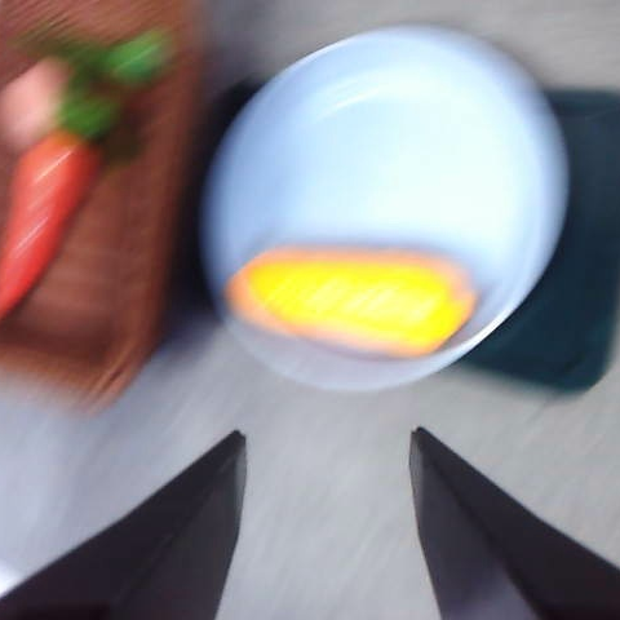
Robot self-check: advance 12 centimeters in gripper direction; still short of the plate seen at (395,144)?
Yep
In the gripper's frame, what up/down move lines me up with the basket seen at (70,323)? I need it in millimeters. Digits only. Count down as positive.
91
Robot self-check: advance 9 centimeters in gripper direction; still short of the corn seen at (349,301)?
Yep
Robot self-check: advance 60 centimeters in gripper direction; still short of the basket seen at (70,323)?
Nope
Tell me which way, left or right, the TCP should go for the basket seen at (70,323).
left
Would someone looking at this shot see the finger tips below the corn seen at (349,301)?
Yep
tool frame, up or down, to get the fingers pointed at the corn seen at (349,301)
down
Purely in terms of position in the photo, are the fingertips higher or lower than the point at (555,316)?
Lower
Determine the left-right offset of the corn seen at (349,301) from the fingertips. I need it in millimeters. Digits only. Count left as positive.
-11
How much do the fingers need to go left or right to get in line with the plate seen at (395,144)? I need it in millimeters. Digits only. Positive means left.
-40
